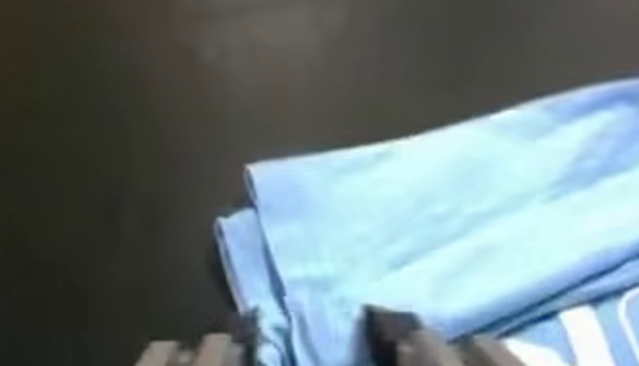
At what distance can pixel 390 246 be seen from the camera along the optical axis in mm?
274

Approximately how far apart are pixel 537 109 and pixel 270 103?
0.478ft

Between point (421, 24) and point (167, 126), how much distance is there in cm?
18.3

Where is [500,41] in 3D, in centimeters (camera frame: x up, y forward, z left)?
(9.0, 40.8, -11.4)

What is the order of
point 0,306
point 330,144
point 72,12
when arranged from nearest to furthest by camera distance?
1. point 0,306
2. point 330,144
3. point 72,12

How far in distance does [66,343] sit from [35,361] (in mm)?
13

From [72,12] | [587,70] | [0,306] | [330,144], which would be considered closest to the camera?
[0,306]

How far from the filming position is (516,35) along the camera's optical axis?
41.1 centimetres

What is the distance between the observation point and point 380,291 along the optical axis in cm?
26.2

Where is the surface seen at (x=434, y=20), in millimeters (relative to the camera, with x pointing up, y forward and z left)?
(109, 427, -76)

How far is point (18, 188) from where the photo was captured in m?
0.32

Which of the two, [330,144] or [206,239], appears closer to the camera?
[206,239]

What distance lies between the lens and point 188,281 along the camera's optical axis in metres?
0.28

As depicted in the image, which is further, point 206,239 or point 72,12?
point 72,12

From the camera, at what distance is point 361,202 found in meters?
0.29

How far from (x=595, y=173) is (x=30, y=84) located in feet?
1.07

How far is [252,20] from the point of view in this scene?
43.3cm

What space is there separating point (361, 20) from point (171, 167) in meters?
0.18

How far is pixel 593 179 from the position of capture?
29.3cm

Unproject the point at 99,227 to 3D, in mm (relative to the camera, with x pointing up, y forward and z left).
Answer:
(-21, 303, 107)

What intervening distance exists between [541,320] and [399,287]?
59mm

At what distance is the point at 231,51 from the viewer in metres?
0.41

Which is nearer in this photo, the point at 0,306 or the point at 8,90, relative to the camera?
the point at 0,306
